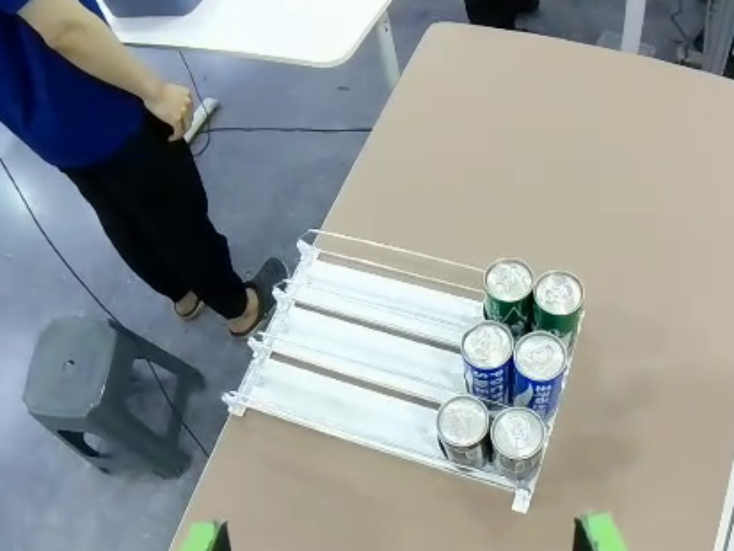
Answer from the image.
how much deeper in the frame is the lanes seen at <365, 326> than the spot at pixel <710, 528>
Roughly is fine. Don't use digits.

twenty centimetres

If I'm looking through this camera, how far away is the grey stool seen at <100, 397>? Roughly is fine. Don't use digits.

one hundred thirty-nine centimetres

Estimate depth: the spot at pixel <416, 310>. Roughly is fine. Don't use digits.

seventy-nine centimetres

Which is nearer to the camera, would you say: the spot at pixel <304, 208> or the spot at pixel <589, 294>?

the spot at pixel <589, 294>

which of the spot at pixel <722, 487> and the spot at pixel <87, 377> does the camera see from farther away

the spot at pixel <87, 377>

